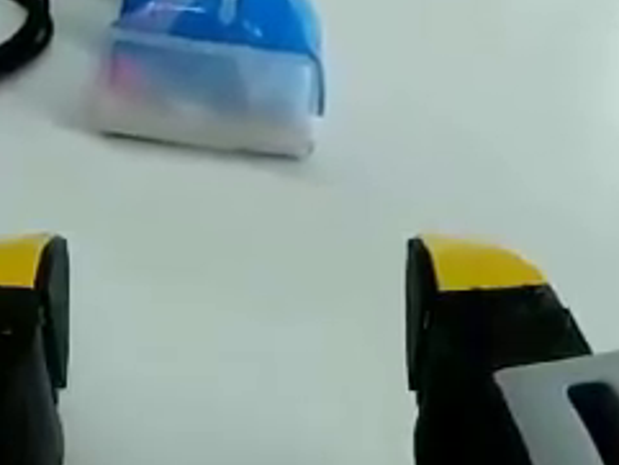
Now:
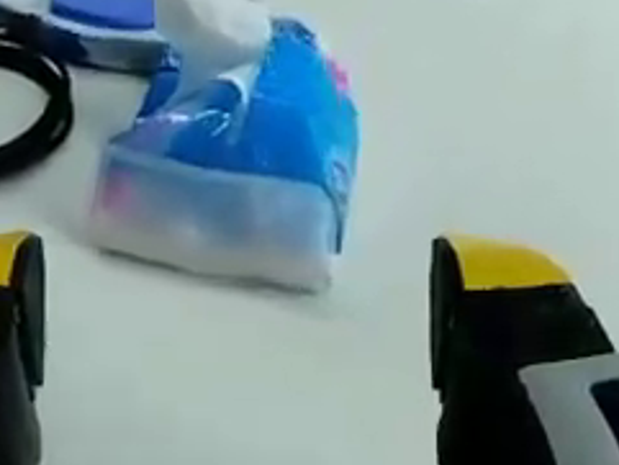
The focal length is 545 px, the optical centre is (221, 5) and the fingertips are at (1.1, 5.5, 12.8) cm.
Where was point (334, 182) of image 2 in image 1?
[316, 51]
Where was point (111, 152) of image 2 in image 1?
[113, 36]
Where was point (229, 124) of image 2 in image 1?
[223, 6]
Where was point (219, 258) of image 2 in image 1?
[213, 130]
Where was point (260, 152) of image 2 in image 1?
[252, 28]
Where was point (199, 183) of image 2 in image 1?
[198, 57]
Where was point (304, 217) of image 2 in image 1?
[292, 84]
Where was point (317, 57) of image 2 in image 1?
out of view
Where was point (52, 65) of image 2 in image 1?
out of view
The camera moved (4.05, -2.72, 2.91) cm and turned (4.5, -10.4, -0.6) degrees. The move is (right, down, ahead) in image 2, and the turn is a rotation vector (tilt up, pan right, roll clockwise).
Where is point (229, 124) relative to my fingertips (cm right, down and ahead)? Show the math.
In image 1: (223, 6)
Lens distortion: small
Corrected for the turn = (223, 6) rotated by (-4.5, 10.4, 0.6) degrees = (323, 50)
Parallax in x = 323 − 229 = 94 px
Pixels from centre = 323 − 221 = 102 px
Depth = (focal length × move right − pixels from centre × move ahead) ÷ parallax = (545 × 4.05 − 102 × 2.91) ÷ 94 = (2207.25 − 296.82) ÷ 94 = 1910.43 ÷ 94 = 20.3 cm
Right of the camera = (x − centre x) × depth ÷ focal length = (229 − 221) × 20.3 ÷ 545 = 0.3 cm
Down from the camera = (y − centre y) × depth ÷ focal length = (124 − 5) × 20.3 ÷ 545 = 4.4 cm
Offset = (right, down, depth) − fingertips = (0.3, 4.4, 20.3) − (1.1, 5.5, 12.8) = (-0.8, -1.1, 7.5) cm
Between the fingers? no
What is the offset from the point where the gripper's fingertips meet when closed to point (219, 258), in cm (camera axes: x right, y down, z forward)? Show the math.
In image 1: (213, 130)
Lens distortion: large, but it has little effect on this depth
Corrected for the turn = (213, 130) rotated by (-4.5, 10.4, 0.6) degrees = (312, 179)
Parallax in x = 312 − 219 = 93 px
Pixels from centre = 312 − 221 = 91 px
Depth = (focal length × move right − pixels from centre × move ahead) ÷ parallax = (545 × 4.05 − 91 × 2.91) ÷ 93 = (2207.25 − 264.81) ÷ 93 = 1942.44 ÷ 93 = 20.9 cm
Right of the camera ≈ -0.1 cm
Down from the camera ≈ 10.5 cm
Offset = (right, down, depth) − fingertips = (-0.1, 10.5, 20.9) − (1.1, 5.5, 12.8) = (-1.2, 5.0, 8.1) cm
Between the fingers? no
